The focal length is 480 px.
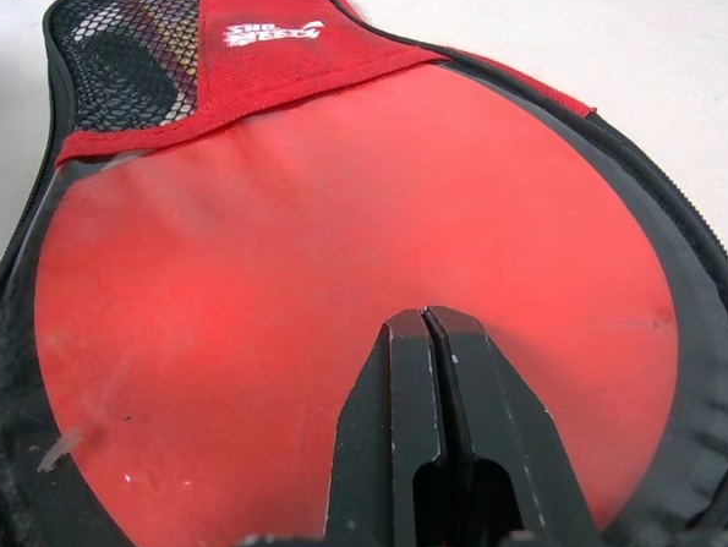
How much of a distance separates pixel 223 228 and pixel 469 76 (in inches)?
3.59

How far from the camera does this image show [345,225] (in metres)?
0.124

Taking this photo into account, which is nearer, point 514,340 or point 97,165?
point 514,340

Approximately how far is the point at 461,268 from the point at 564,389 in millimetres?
35

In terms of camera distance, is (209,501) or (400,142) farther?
(400,142)

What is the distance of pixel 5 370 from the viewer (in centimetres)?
10.4

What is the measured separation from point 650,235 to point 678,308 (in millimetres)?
21

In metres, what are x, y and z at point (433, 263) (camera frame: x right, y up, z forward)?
(0.017, 0.002, 0.117)

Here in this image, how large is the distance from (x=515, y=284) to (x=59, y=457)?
0.104 meters

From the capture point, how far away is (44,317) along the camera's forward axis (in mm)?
111

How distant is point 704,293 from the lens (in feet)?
0.364

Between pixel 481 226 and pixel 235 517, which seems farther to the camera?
pixel 481 226

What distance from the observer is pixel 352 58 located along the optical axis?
6.10 inches

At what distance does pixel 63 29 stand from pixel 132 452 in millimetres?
161

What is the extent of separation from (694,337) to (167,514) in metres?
0.115

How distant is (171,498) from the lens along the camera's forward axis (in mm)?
91

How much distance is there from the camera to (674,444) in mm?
93

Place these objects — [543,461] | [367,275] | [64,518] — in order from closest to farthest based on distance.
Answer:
[543,461] < [64,518] < [367,275]

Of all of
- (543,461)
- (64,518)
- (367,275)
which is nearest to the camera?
(543,461)

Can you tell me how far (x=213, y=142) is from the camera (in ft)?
0.459

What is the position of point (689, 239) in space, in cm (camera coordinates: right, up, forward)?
(8.2, 0.9, 12.0)

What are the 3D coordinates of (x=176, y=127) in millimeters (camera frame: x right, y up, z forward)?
(-55, 43, 143)

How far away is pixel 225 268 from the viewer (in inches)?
4.62
